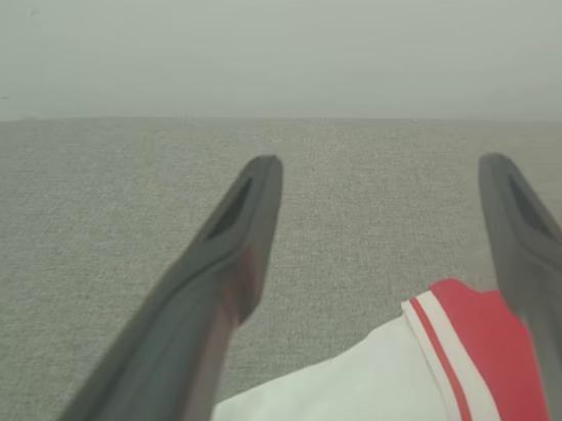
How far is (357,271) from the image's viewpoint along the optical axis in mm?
286

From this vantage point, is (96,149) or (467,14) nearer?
(96,149)

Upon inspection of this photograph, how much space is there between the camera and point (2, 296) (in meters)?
0.299

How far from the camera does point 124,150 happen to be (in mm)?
427

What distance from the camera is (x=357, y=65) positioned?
2.034 feet

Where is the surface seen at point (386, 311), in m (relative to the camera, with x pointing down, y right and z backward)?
(0.052, 0.054, -0.261)

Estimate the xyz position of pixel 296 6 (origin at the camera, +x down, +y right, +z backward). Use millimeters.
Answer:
(-244, 15, -584)

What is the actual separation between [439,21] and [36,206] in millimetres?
465

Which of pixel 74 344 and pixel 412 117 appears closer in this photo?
pixel 74 344

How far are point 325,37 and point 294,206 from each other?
339mm

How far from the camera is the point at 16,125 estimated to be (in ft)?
1.627

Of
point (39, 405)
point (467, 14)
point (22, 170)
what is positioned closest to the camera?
point (39, 405)

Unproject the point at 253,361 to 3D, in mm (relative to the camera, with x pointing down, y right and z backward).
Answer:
(69, -11, -249)

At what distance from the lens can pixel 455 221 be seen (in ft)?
1.029

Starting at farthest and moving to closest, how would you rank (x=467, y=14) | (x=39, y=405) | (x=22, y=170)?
(x=467, y=14) → (x=22, y=170) → (x=39, y=405)

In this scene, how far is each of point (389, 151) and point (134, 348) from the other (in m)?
0.351

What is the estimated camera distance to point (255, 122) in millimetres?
464

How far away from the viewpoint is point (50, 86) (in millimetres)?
682

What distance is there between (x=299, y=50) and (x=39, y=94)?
0.334m

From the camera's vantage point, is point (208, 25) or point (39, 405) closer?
point (39, 405)

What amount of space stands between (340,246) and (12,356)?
0.165m

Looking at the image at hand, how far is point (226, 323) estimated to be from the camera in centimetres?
8.2

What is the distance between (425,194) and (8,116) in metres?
0.593
